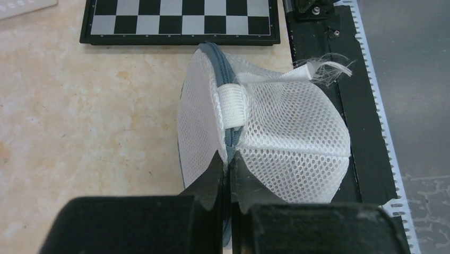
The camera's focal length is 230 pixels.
<question>is the checkerboard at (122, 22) left of the jaws</question>
<answer>yes</answer>
<question>how far is the checkerboard in front of gripper along the direction its pointing
No need to be exact.</question>
<answer>285 mm</answer>
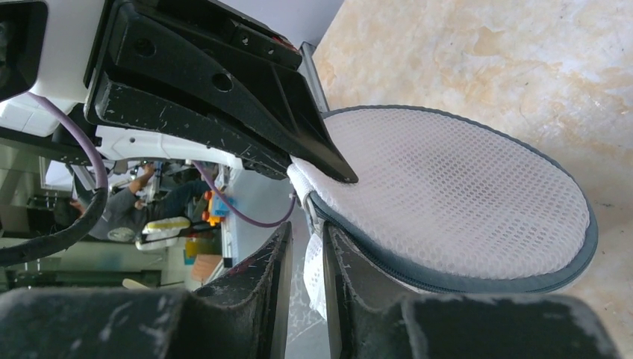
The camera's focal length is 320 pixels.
<question>is the dark zip left of the jaws</question>
<answer>no</answer>
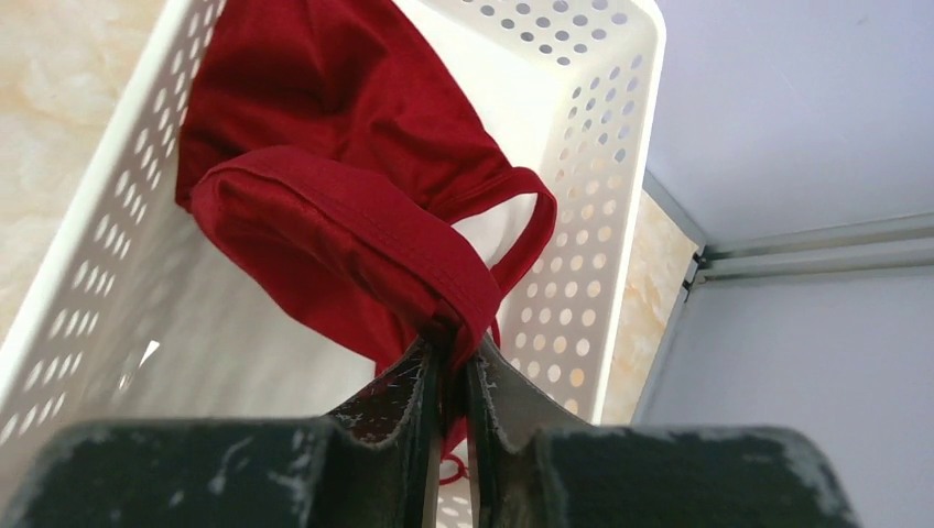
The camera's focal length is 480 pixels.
<question>is the white basket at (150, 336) left of the jaws</question>
<answer>yes</answer>
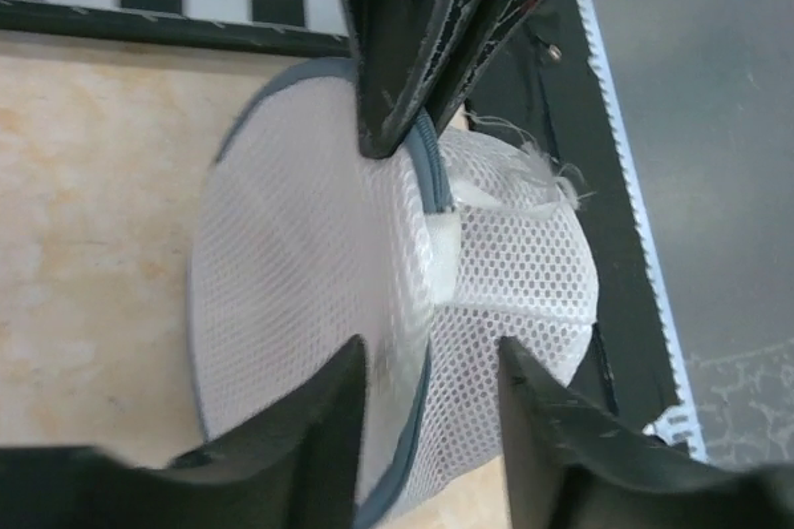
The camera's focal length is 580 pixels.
<question>is the checkerboard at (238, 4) left of the jaws</question>
<answer>yes</answer>
